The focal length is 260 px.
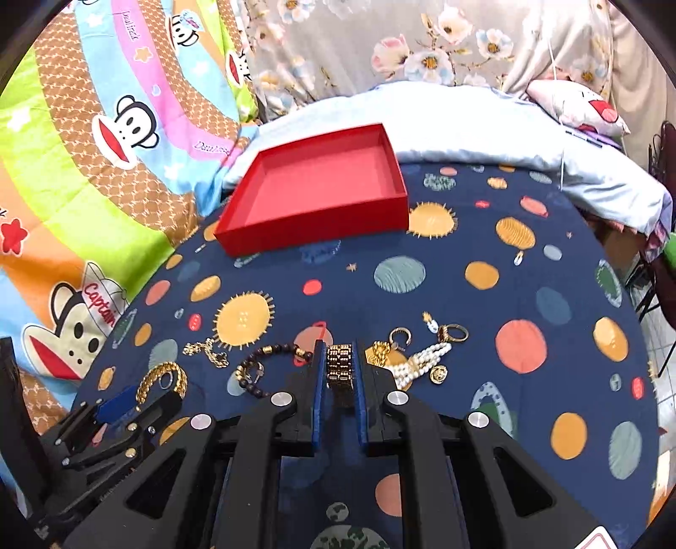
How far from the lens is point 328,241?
1.008 feet

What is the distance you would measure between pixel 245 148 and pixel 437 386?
780 mm

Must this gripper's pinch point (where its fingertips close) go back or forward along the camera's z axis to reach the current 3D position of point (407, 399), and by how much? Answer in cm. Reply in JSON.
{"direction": "back", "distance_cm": 5.1}

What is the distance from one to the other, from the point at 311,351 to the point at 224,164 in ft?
1.854

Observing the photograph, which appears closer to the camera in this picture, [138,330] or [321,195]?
[138,330]

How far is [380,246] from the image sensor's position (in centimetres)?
28.2

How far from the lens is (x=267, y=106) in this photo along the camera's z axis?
1.028m

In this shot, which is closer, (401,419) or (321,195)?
(401,419)

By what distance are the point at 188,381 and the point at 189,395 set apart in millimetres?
17

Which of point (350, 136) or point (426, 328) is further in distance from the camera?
point (350, 136)

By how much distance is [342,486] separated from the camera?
130 mm

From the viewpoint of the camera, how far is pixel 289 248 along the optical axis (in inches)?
12.50

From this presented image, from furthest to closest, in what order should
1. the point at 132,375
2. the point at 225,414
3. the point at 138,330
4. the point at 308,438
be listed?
1. the point at 138,330
2. the point at 132,375
3. the point at 225,414
4. the point at 308,438

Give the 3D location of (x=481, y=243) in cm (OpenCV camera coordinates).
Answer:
(15.5, -4.5, 25.4)

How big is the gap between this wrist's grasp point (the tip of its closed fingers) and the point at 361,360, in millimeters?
28

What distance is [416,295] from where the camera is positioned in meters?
0.227

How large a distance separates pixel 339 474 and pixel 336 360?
87 mm

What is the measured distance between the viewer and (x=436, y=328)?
19.8 cm

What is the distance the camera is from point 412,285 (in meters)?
0.235

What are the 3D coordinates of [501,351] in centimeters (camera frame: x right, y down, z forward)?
(12.4, 5.1, 16.9)

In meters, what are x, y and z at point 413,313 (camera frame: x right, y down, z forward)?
(0.062, 0.025, 0.214)

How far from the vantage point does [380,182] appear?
36.4 centimetres

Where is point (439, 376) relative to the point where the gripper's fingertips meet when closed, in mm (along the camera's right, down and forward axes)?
(70, 29, 41)

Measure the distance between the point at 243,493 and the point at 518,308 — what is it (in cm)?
23.2

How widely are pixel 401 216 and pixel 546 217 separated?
0.213m

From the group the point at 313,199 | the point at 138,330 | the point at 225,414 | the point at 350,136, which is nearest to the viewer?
the point at 225,414

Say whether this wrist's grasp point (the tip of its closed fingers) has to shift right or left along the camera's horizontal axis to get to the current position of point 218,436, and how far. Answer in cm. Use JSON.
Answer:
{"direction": "left", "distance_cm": 3.7}
